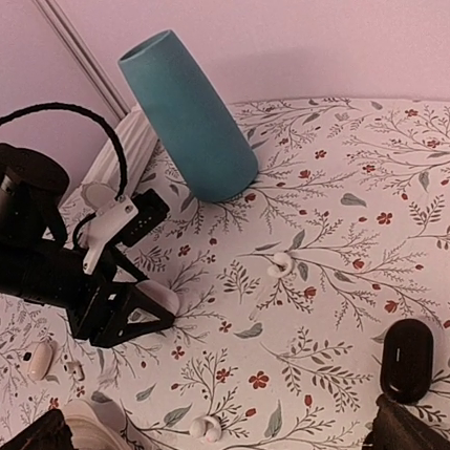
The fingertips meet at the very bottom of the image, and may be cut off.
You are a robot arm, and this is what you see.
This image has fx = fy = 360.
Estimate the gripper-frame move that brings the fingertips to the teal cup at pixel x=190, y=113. left 3.0cm, up 6.1cm, forward 33.7cm
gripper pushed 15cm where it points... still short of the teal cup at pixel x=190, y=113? yes
